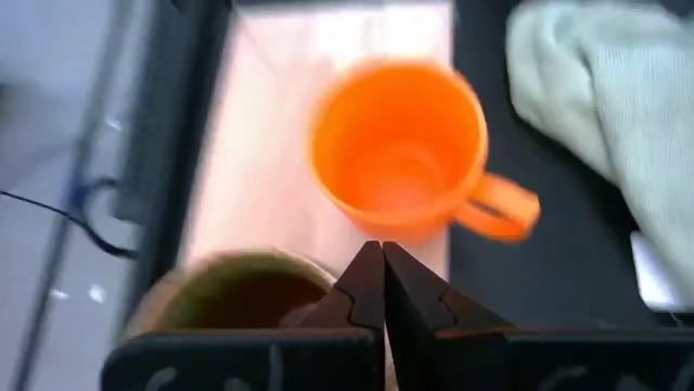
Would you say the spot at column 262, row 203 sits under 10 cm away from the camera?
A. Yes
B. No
B
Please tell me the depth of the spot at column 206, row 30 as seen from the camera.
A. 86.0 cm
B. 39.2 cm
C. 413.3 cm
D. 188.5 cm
B
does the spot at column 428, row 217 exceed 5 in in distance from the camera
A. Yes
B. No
A
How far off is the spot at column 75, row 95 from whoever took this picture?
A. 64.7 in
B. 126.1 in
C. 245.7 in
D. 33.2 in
A
